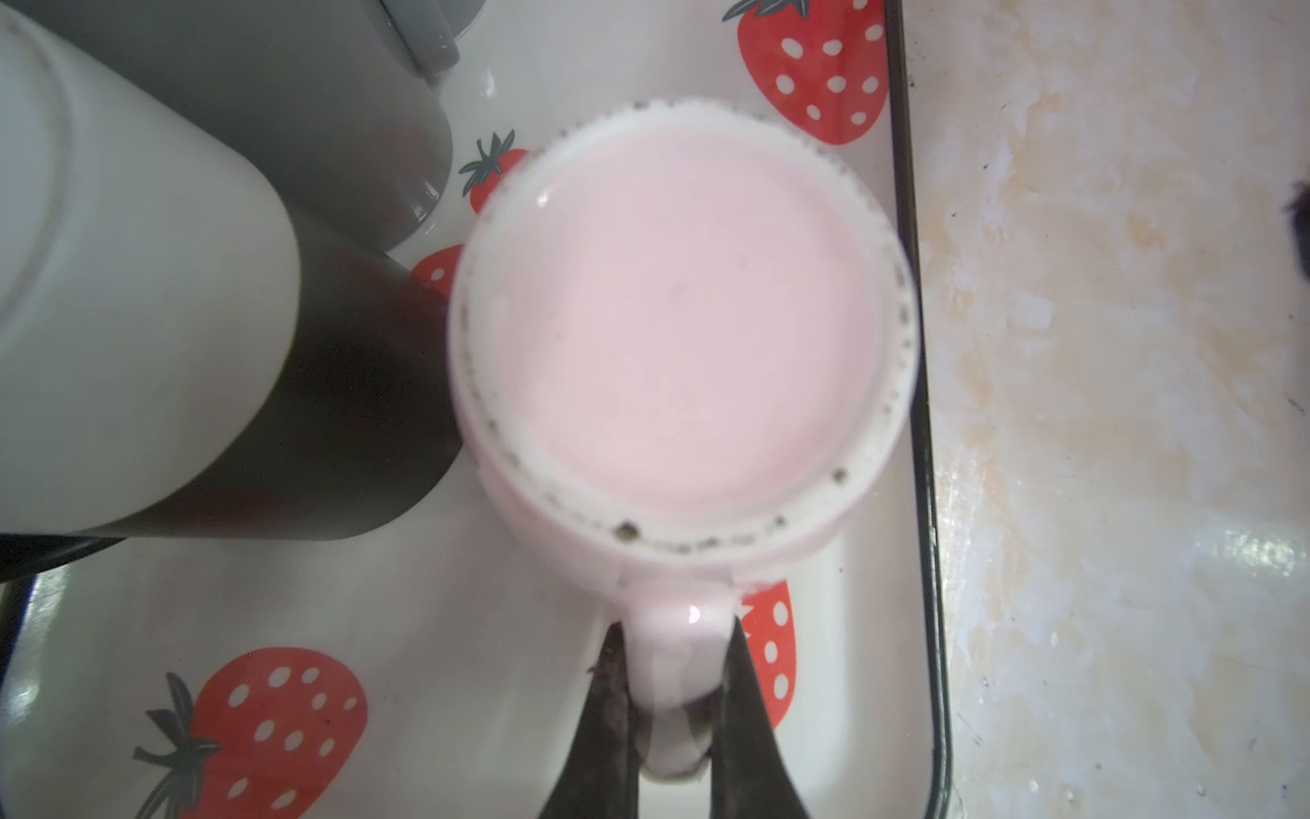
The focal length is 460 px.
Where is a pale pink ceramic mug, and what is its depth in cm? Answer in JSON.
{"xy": [684, 328], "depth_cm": 5.3}
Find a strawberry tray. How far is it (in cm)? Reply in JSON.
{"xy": [366, 675], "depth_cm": 13.8}
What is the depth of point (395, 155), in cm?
14.7
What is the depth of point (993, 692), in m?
0.14
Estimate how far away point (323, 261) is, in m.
0.10
